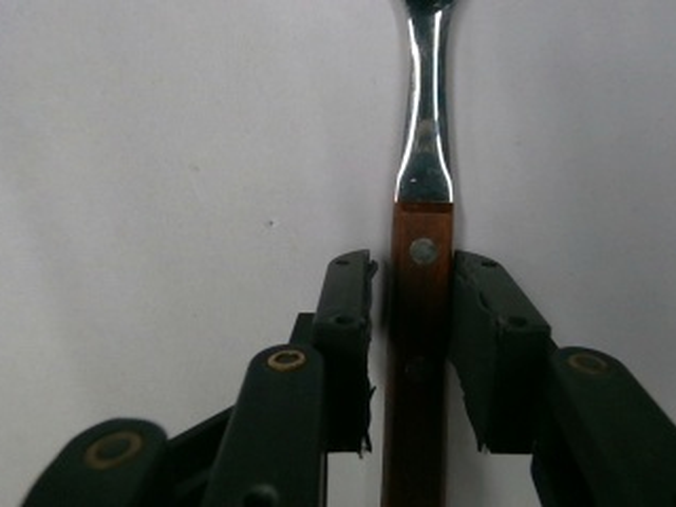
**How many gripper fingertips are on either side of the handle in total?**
There are two gripper fingertips, one on each side.

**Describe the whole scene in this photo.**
A dark robot gripper reaches in from the bottom, with its jaws on either side of a brown, wood-look handle. The handle joins a shiny metal neck that runs out of the top of the photo, so the utensil's end can't be made out. It all lies against a plain, pale surface with a few small specks.

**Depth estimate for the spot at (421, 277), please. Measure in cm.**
8.9

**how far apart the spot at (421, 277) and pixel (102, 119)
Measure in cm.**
7.9

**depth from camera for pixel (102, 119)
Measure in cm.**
10.6

